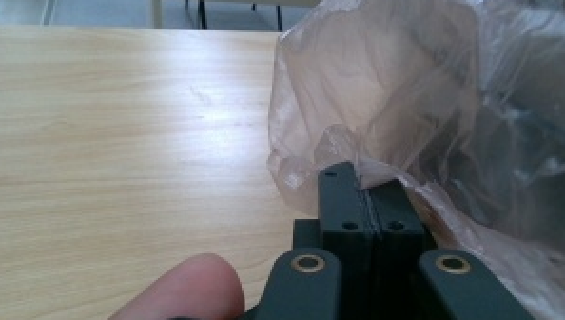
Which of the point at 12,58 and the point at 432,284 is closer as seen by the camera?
the point at 432,284

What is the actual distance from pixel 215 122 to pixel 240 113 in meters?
0.027

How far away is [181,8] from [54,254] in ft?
7.391

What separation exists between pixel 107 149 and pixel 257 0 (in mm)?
1487

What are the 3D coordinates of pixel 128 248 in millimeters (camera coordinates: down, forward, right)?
(48, 229, -83)

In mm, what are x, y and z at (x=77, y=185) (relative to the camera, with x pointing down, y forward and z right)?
(16, 261, -124)

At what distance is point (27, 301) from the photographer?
198 millimetres

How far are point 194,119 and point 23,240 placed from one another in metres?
0.151

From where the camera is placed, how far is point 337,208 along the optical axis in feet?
0.289

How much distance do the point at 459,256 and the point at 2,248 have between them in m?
0.230

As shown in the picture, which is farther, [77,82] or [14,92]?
[77,82]

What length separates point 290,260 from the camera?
7.1cm

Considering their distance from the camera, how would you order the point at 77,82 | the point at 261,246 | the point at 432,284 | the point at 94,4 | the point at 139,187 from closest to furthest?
the point at 432,284 → the point at 261,246 → the point at 139,187 → the point at 77,82 → the point at 94,4

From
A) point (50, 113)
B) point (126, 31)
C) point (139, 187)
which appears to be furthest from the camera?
point (126, 31)

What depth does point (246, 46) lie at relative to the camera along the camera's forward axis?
18.62 inches

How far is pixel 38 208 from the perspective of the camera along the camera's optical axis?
243 millimetres

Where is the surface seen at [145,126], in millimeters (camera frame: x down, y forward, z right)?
(-25, 321, -102)

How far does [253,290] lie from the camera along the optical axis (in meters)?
0.217

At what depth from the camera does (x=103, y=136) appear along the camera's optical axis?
11.95 inches

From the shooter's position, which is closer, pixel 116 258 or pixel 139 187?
pixel 116 258

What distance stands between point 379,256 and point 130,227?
0.193 metres

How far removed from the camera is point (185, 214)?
25.4cm

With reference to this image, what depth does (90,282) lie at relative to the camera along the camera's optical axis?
0.210 m
